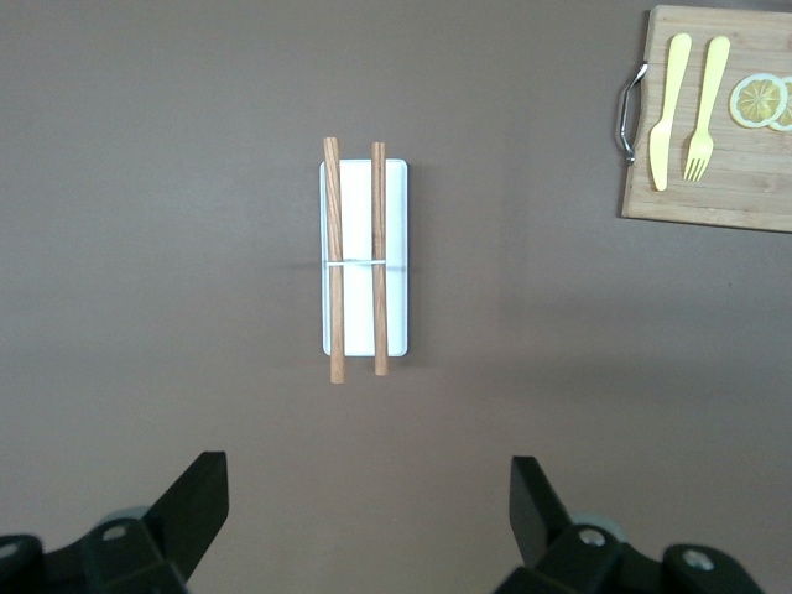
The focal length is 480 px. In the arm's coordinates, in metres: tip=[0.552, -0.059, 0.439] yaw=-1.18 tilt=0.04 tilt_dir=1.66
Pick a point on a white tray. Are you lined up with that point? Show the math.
White tray: pixel (355, 170)
Where the gripper would land: (405, 326)
Offset right in the picture ≈ -0.053 m
Offset up in the picture ≈ 0.186 m
Picture right, in the arm's axes = (cos(yaw), sin(yaw)) = (cos(-1.18), sin(-1.18)) = (0.381, -0.925)
Picture up, in the arm's axes = (-sin(yaw), cos(yaw)) = (0.925, 0.381)
Move = offset right · picture right + offset up · picture up = -0.053 · (0.381, -0.925) + 0.186 · (0.925, 0.381) = (0.152, 0.120) m
Target = tip + move = (0.552, -0.059) + (0.152, 0.120) = (0.704, 0.061) m
Distance to move = √(0.152² + 0.120²) = 0.194 m
Lined up (within 0.02 m)? 0.194 ≥ 0.02, so no
